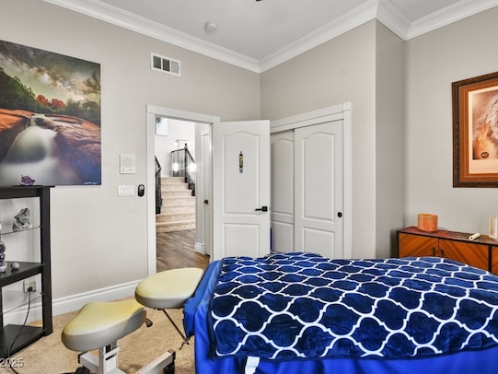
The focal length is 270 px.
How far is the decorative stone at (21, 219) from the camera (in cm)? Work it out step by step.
Opposite edges: (22, 208), (22, 230)
True size: about 19.3 cm
Size in pixels = 230 - 208 = 22 px
Distance = focal length * true size / size in pixels = 270 * 19.3 / 22 = 236.9 cm
